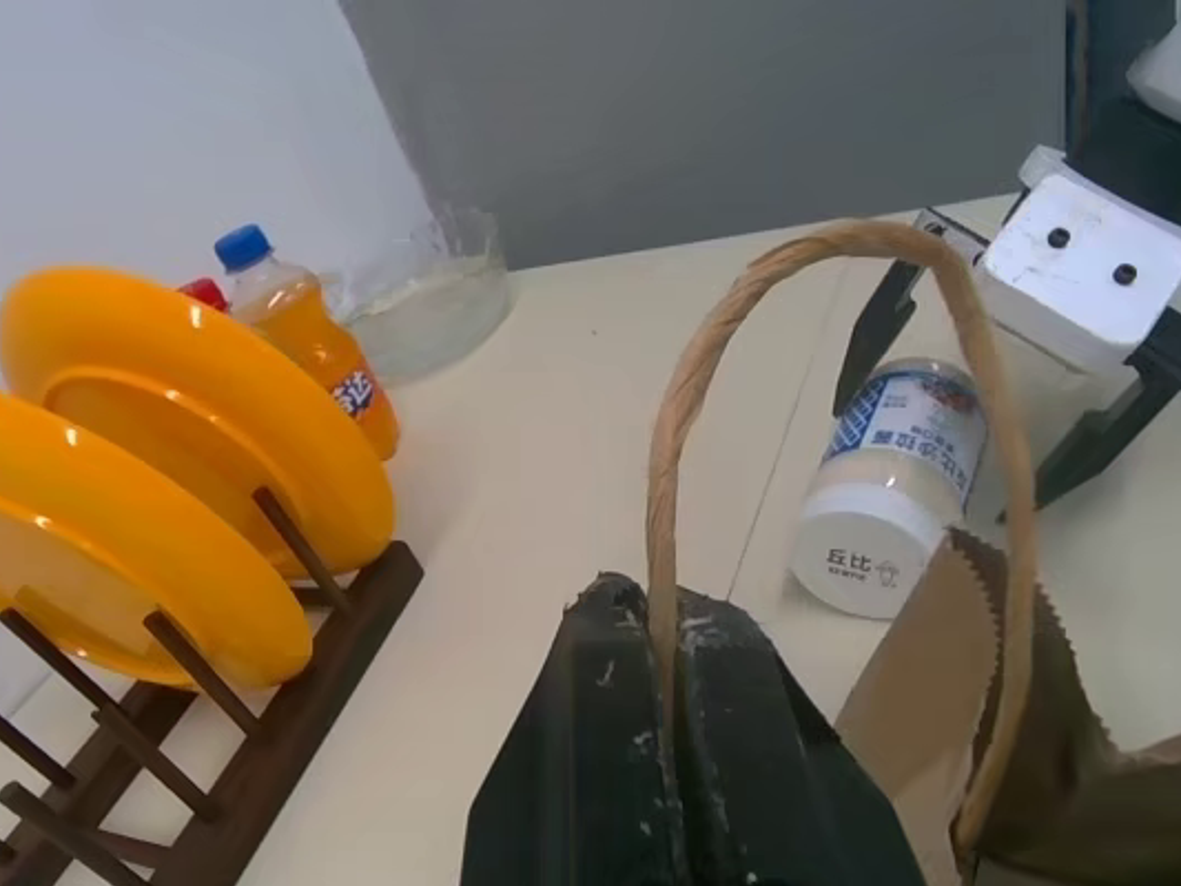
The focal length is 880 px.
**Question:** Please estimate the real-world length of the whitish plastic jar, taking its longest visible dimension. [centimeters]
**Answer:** The longest side of the whitish plastic jar is approximately 10.2 cm.

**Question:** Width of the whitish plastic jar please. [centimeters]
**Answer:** For the whitish plastic jar, the width is 5.2 cm.

